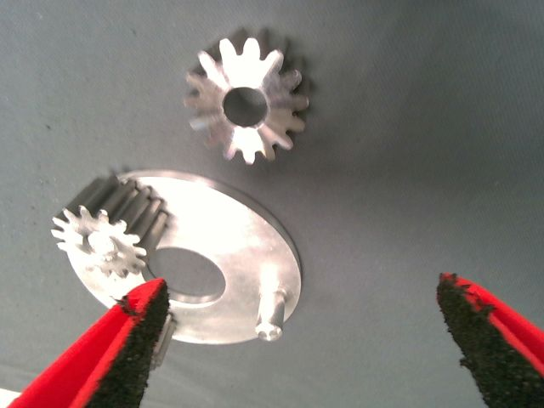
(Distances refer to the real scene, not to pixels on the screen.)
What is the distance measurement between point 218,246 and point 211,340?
0.091m

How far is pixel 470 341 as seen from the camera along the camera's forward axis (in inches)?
3.24

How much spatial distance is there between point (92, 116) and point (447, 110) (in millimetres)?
143

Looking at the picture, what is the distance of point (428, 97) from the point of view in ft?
0.394

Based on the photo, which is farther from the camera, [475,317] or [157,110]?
[157,110]

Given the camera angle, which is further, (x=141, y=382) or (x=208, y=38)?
(x=208, y=38)

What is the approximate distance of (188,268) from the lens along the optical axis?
0.618 ft

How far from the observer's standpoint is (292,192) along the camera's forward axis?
0.151 m

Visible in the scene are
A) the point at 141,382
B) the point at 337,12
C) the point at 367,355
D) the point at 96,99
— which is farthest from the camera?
the point at 367,355

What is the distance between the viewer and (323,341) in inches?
8.75

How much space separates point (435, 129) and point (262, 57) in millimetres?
72

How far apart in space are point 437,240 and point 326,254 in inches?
2.20

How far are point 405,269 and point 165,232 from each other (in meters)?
0.129

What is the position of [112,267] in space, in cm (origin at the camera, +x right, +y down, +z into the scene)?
(-7.5, 3.1, 14.7)

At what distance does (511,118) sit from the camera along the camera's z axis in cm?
12.3

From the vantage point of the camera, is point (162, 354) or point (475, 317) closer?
point (475, 317)

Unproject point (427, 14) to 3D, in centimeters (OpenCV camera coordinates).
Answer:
(4.9, -6.0, 10.5)

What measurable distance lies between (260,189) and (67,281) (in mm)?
147

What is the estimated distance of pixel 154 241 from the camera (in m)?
0.148

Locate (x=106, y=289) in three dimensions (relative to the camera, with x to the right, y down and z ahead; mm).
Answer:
(-106, 56, 202)

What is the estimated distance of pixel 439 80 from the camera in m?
0.116

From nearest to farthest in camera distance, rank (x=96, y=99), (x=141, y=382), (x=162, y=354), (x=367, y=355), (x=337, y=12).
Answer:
(x=141, y=382) → (x=337, y=12) → (x=96, y=99) → (x=162, y=354) → (x=367, y=355)

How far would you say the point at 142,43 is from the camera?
0.387 feet
